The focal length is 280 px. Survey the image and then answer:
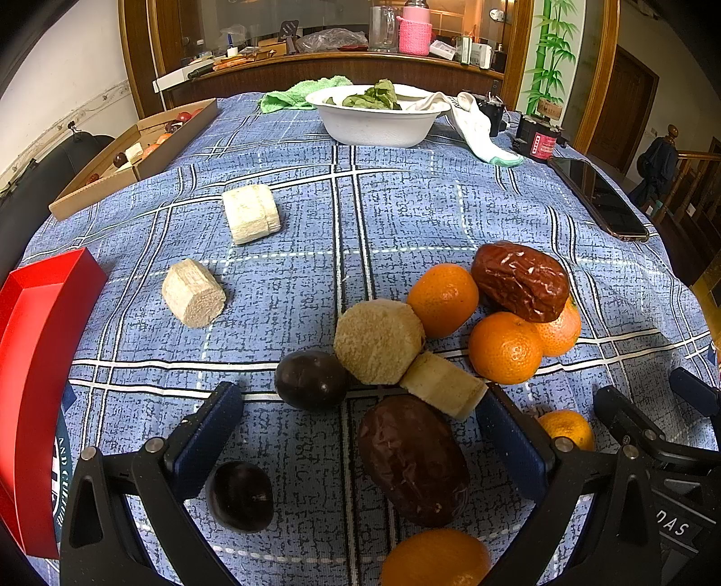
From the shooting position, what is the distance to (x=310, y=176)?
0.192 metres

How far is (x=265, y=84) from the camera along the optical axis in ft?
1.933

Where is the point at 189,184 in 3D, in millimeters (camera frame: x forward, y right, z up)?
(219, -169, 119)

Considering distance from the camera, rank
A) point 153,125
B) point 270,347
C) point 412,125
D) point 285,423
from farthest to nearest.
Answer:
point 153,125, point 412,125, point 270,347, point 285,423

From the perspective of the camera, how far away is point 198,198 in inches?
7.75

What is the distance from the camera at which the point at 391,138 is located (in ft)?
0.749

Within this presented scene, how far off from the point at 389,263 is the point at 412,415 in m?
0.095

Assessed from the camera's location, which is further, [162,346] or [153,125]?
[153,125]

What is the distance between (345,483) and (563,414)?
9.4 centimetres

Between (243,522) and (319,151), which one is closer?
(243,522)

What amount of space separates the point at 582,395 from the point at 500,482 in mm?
68

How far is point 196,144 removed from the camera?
299mm

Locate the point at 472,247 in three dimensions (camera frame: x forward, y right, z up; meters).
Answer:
(0.169, 0.074, 0.037)

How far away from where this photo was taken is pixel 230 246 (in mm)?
166

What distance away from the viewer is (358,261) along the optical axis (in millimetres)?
159

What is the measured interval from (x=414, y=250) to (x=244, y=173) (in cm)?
16.8

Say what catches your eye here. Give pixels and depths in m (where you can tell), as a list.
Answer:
- blue checked tablecloth [397,212]: 0.187 m
- cardboard tray [149,149]: 0.236 m
- red box [41,361]
- dark date [415,460]: 0.073 m
- red date [521,280]: 0.095 m

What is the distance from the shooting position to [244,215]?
0.147 m
